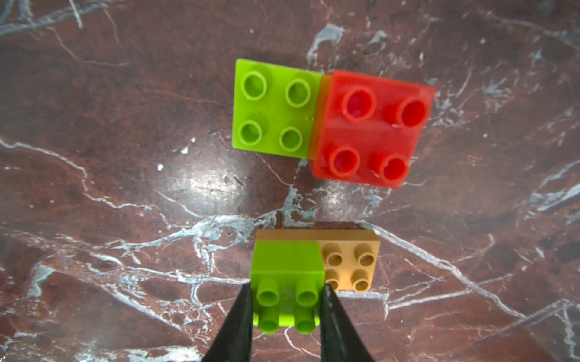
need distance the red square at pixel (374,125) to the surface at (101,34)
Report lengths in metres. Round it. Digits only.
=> 0.11
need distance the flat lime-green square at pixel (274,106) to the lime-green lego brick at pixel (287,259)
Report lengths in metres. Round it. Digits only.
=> 0.06
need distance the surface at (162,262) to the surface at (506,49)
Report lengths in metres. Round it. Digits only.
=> 0.19
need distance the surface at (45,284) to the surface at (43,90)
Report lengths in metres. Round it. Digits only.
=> 0.11
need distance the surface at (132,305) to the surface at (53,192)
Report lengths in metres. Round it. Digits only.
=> 0.08
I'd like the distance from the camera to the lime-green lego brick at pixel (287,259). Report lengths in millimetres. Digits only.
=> 90
